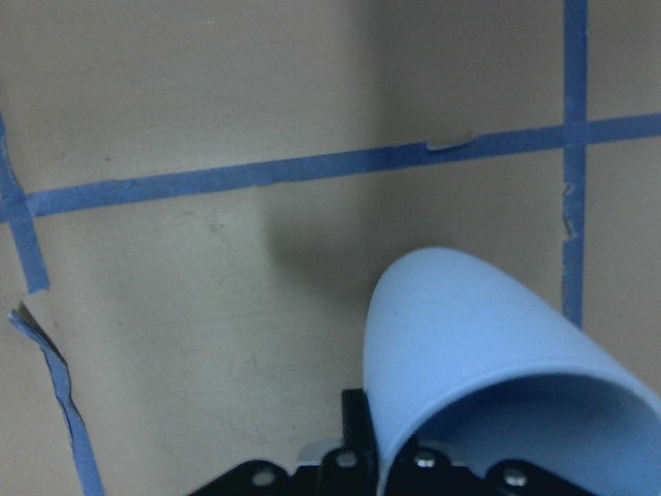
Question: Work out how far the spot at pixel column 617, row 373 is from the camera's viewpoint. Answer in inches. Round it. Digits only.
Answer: 6

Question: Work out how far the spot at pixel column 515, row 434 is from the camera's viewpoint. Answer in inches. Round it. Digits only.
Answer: 7

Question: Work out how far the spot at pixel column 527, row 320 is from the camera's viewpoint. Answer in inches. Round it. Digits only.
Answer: 6

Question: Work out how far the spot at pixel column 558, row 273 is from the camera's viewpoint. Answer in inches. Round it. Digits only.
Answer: 9

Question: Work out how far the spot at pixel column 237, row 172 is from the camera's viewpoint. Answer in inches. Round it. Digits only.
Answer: 8

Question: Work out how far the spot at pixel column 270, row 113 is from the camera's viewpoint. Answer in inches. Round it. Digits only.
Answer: 8

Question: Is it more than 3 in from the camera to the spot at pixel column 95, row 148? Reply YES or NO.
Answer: YES

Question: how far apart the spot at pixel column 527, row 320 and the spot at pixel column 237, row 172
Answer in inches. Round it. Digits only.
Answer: 5

